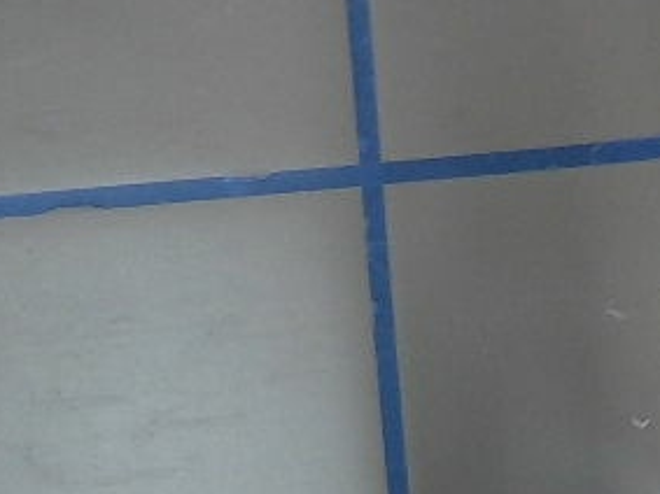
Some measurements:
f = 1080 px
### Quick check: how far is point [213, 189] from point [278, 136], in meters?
About 0.038 meters

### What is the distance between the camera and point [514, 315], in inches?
About 19.3 inches

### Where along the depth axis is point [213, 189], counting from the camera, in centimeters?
About 48.8 centimeters

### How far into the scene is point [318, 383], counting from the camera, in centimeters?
About 49.0 centimeters

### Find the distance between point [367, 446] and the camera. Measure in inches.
About 19.3 inches

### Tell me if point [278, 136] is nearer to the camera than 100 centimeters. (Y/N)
Y

